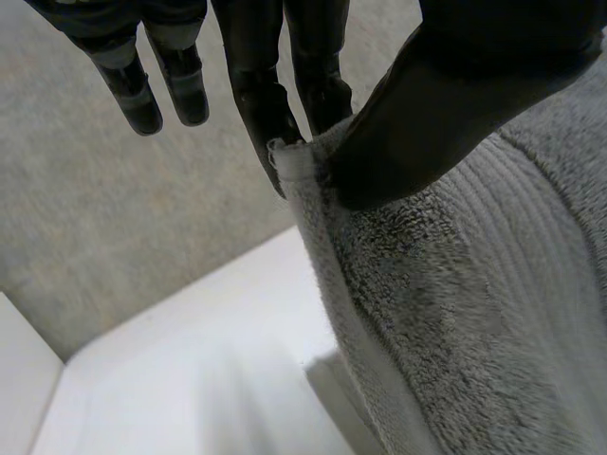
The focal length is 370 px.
- point (65, 242) depth (centimeters): 57.9
- point (81, 282) distance from point (281, 70) (centimeters): 48.8
- point (35, 249) observed depth (centimeters): 56.6
- Euclidean point (18, 314)–point (40, 302) (centimeters): 3.3
- point (30, 100) range from camera (centimeters): 52.5
